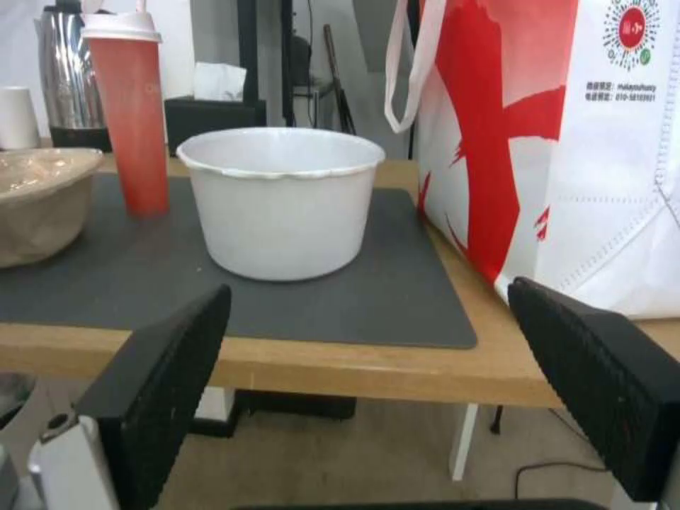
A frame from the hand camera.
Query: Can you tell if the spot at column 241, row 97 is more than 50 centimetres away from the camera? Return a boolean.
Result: True
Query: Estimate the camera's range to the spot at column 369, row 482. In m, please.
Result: Around 1.135 metres.
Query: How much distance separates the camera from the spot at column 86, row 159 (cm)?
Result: 44.7 centimetres.
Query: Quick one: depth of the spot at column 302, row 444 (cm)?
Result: Somewhere near 121.6 centimetres.
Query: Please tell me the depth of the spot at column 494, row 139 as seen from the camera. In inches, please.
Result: About 12.3 inches from the camera.
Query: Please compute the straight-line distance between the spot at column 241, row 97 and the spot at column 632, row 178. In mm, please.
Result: Around 736 millimetres, point to point.
